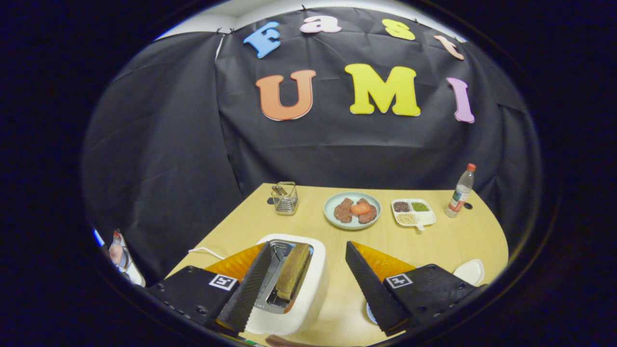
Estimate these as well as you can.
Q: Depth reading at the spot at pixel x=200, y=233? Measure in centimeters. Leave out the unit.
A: 68.2
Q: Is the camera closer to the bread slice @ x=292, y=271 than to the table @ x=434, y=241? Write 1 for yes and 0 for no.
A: 1
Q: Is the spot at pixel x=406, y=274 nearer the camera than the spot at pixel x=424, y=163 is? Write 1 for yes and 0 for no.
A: 1
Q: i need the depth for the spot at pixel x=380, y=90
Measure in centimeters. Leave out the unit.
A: 57.9
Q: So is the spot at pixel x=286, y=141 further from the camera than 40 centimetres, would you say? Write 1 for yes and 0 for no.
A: 1
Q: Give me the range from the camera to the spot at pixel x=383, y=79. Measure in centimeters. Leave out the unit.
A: 54.3
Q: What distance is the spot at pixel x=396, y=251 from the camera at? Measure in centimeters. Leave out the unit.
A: 33.8
